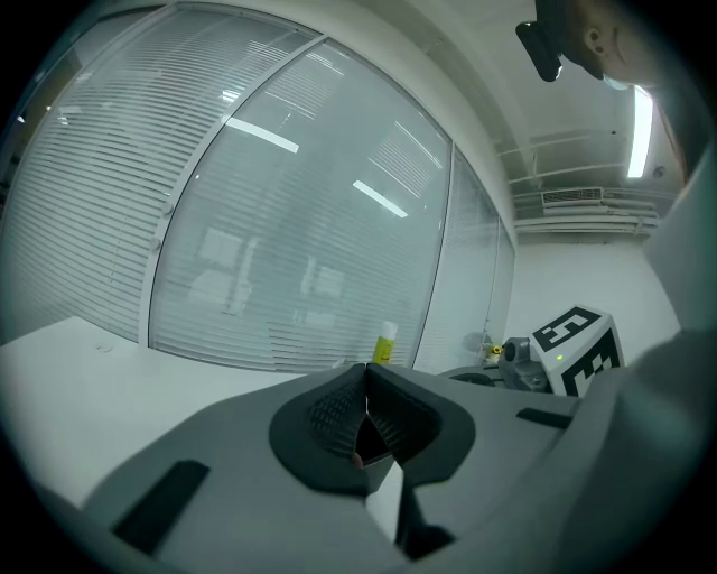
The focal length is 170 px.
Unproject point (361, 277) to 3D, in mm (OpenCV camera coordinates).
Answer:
(3, -25, 635)

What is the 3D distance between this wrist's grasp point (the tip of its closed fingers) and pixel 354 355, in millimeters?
591

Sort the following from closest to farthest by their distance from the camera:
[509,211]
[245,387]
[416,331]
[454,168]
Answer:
[245,387] → [416,331] → [454,168] → [509,211]

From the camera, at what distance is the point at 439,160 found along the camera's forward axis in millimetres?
869

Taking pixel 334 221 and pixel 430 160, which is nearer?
pixel 334 221

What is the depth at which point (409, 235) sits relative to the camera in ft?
2.475

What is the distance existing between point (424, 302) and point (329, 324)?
51.4 cm

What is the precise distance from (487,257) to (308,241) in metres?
1.597

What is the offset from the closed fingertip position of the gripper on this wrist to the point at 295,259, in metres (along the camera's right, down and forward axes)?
(-0.209, -0.129, 0.390)

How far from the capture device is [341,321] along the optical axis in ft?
1.984

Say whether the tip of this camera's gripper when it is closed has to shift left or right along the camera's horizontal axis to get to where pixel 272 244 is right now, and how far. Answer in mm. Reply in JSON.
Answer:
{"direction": "left", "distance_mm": 266}

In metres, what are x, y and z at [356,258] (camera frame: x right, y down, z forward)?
(-0.013, -0.095, 0.616)

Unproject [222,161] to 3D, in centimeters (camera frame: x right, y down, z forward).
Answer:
(-39.7, -35.2, 34.1)

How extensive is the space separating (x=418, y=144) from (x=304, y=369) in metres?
1.223

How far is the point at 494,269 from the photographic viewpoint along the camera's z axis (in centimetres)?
150.0

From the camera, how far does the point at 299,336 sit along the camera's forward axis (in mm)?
526

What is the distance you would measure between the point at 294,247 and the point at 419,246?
583 mm

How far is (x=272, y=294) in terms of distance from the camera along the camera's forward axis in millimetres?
471

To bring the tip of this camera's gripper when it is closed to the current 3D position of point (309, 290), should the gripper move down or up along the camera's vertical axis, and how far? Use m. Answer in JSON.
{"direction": "up", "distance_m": 0.031}

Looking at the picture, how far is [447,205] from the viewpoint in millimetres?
906

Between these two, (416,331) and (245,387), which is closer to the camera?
(245,387)

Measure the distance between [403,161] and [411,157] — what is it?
3.26 inches

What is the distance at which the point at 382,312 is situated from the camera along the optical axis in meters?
0.706

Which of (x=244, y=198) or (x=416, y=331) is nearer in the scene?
(x=244, y=198)

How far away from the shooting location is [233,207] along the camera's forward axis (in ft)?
1.262

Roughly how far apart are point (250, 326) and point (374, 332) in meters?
0.466

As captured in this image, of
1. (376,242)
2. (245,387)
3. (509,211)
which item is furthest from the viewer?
(509,211)
